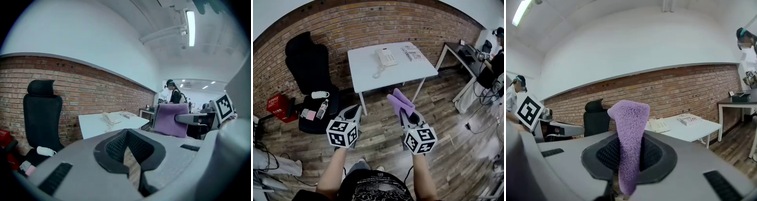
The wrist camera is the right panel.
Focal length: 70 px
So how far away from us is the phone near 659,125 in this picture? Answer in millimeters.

631 mm

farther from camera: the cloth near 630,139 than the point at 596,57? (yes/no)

No

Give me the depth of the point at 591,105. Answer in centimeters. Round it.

93 cm

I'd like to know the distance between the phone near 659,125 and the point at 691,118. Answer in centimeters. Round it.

34 cm

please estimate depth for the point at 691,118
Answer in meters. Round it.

0.60 m

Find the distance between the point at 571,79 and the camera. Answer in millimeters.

1033 mm

